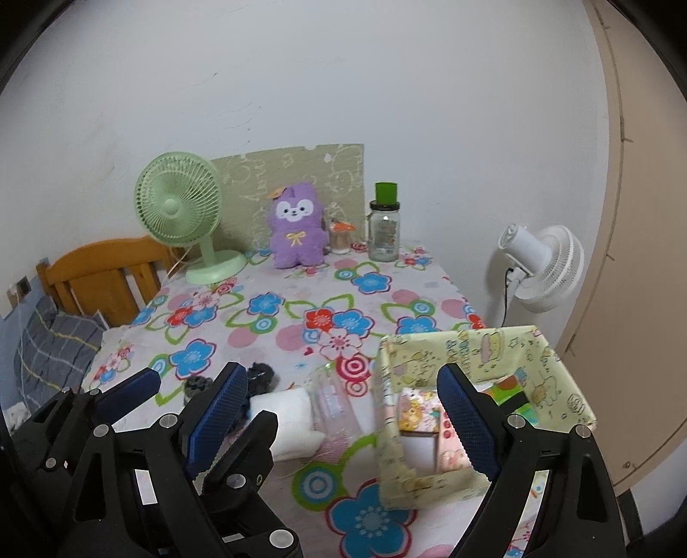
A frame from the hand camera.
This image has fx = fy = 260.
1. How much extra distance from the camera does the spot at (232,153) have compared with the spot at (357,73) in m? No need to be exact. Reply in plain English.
Roughly 0.09 m.
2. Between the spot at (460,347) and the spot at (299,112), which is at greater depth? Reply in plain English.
Farther: the spot at (299,112)
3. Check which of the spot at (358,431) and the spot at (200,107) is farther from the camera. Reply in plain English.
My answer is the spot at (200,107).
